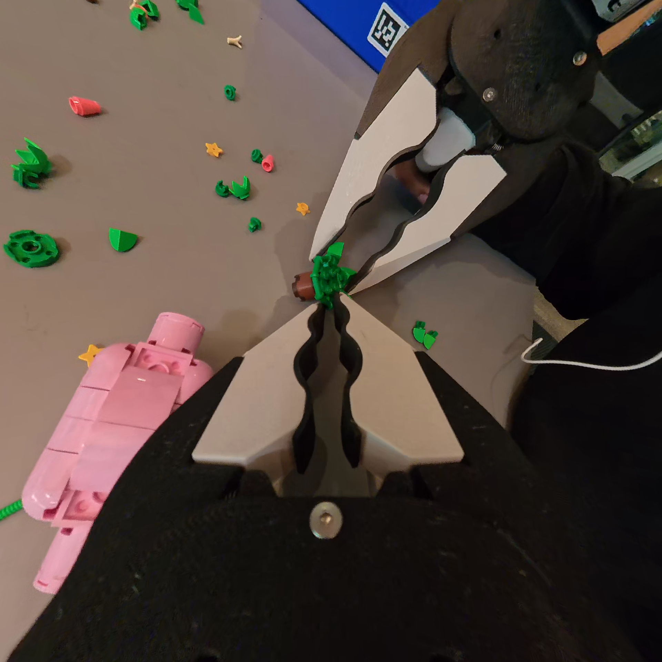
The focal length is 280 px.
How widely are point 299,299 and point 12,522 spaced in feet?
0.472

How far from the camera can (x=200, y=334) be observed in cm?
10.1

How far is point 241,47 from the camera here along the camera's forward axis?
0.223m

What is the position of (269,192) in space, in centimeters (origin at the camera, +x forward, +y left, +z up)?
(18.8, 4.2, 9.4)

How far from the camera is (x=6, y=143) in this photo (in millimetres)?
129

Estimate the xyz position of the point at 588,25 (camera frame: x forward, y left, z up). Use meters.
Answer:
(0.123, -0.114, 0.136)

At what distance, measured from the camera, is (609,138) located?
53.38 inches

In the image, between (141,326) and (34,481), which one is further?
(141,326)

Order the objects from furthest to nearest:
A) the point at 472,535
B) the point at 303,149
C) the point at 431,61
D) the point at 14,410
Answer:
the point at 303,149
the point at 431,61
the point at 14,410
the point at 472,535

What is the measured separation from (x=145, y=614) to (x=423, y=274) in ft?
0.767

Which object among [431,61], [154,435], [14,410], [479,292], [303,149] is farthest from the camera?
[479,292]

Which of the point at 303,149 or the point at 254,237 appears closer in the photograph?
the point at 254,237

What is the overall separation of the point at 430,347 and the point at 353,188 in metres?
0.118

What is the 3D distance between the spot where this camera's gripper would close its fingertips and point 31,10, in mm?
236

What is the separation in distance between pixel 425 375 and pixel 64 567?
0.104 m

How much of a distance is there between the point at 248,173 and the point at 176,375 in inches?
6.13

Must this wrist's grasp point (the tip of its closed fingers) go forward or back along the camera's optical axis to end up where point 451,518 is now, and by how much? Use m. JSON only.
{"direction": "back", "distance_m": 0.102}

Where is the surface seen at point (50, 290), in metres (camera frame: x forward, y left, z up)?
(0.119, 0.120, 0.017)

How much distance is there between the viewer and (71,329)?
4.63 inches

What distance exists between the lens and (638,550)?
13.5 cm

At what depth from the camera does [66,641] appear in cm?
3.9

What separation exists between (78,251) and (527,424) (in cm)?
28.9

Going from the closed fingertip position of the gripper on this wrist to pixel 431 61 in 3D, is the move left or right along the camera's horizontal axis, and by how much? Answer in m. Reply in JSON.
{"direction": "right", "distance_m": 0.047}

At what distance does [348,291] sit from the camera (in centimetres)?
16.3

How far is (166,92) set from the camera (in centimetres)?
17.8

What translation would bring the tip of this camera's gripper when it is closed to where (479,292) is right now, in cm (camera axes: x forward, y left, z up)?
(10.4, -13.7, 2.1)

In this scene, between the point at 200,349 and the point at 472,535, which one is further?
the point at 200,349
